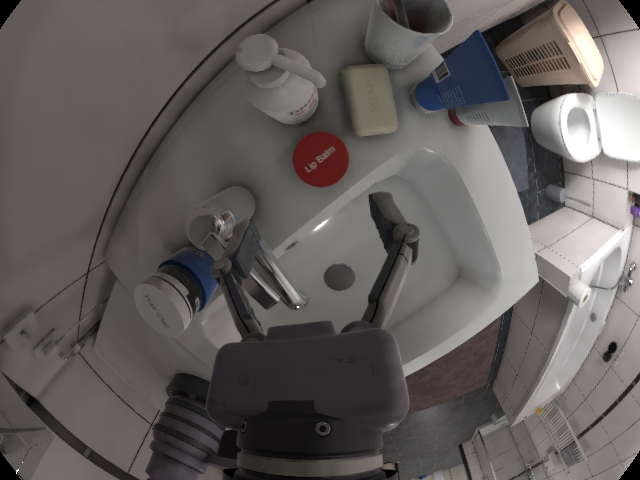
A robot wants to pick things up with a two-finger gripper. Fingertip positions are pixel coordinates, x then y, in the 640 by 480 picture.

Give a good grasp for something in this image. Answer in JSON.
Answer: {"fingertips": [[284, 165], [359, 154]]}

